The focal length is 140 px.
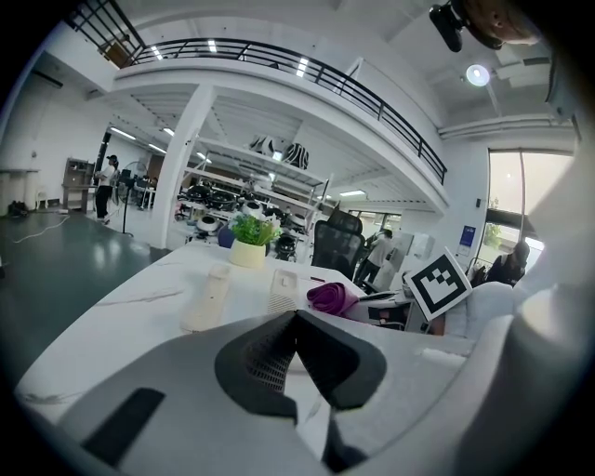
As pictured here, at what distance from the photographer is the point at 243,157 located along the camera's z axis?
185.8 centimetres

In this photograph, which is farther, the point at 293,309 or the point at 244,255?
the point at 244,255

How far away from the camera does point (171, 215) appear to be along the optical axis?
4.997 feet

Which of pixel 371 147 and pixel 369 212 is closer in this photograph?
pixel 371 147

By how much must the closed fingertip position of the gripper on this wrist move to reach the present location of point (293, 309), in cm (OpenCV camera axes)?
(-1.2, 7.2, 12.6)

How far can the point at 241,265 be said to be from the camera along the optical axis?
1.438 ft

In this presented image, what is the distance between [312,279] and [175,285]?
315 mm

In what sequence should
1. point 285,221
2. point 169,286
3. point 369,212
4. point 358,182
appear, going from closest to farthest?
1. point 169,286
2. point 285,221
3. point 358,182
4. point 369,212

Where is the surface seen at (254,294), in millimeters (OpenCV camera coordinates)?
(-100, 134, 322)

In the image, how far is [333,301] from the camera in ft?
0.707

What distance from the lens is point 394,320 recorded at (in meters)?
0.155

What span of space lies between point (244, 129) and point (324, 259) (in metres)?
3.491

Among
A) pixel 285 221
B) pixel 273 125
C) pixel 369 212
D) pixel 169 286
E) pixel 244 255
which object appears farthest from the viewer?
pixel 369 212

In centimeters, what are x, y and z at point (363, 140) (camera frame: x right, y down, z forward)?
(98.9, -144.5, 169.8)

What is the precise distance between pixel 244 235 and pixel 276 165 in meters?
1.655

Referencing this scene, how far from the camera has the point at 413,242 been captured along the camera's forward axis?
2.885 m

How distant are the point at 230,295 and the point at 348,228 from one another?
1169 millimetres

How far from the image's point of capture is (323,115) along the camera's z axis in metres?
1.516

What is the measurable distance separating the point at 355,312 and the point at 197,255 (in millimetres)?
472

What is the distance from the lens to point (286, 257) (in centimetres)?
197.8

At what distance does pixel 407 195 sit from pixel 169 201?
5.027 m

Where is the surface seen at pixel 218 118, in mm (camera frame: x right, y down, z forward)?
(-1749, -2732, 2348)

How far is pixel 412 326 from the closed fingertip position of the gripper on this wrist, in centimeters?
15.0

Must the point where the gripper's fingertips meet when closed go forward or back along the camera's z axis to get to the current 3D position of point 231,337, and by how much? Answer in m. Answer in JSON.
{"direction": "back", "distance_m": 0.040}

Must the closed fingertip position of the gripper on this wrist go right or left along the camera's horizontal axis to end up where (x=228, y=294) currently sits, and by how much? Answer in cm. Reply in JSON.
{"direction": "left", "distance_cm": 15.9}

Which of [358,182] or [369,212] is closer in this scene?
[358,182]

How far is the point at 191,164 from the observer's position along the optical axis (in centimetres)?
504.6
